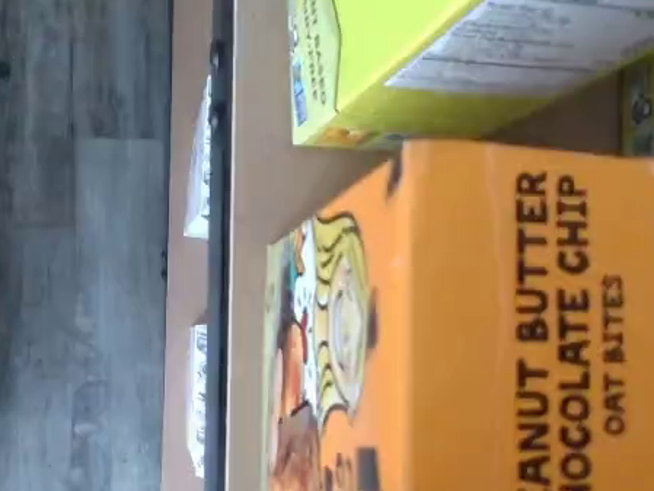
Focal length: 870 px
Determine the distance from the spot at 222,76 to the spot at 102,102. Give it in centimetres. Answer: About 73.3 cm, straight-line.
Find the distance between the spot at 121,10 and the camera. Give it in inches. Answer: 38.9 in, roughly.
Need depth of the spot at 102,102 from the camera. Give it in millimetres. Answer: About 973 mm.
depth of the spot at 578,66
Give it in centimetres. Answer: About 18.0 cm from the camera.
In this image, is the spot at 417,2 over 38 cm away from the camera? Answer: no
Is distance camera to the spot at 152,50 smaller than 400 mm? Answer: no
